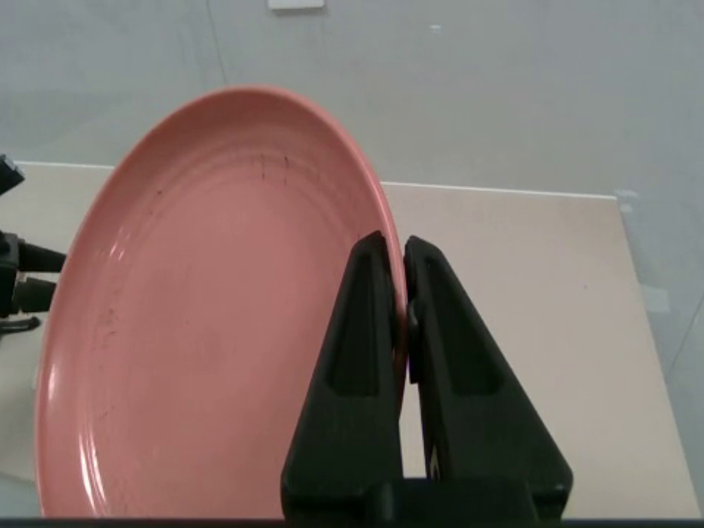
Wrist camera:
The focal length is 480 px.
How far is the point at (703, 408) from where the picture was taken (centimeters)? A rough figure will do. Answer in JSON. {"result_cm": 92}
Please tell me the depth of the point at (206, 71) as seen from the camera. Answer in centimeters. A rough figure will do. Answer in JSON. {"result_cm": 77}
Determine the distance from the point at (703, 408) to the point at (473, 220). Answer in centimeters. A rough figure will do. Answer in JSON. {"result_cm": 68}
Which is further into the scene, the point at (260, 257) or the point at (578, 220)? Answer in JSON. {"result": "point at (578, 220)"}
